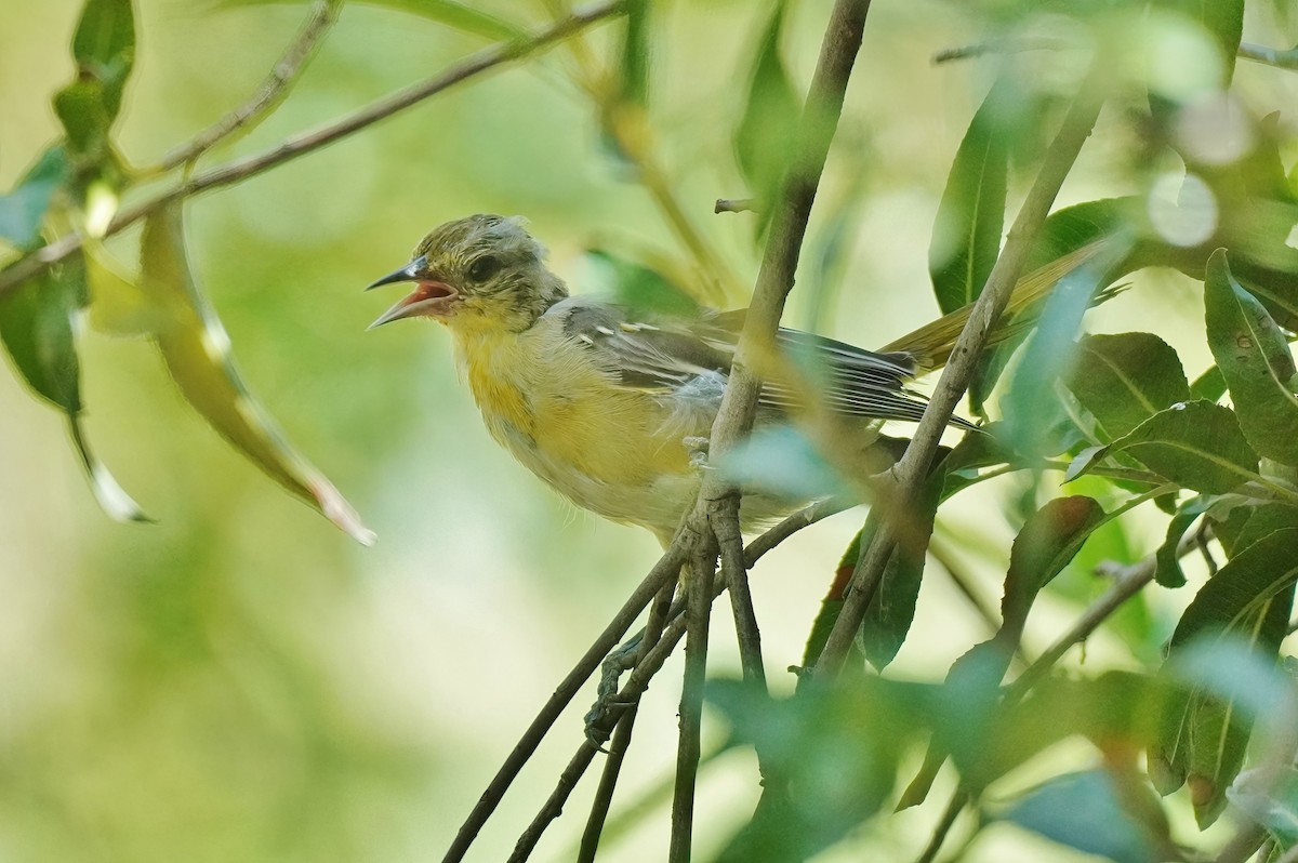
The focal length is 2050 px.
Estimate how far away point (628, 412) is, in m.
0.560
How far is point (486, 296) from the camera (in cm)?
61.0
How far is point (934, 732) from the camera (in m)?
0.281
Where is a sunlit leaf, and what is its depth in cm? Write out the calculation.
Location: (219, 372)
Endpoints: (145, 225), (361, 541)
Span in pixels = √((361 − 145)² + (541 − 225)²) = 383 px
True span ≈ 7.7 cm
Distance = focal length × true span / span in pixels = 2050 × 7.7 / 383 = 41.2 cm
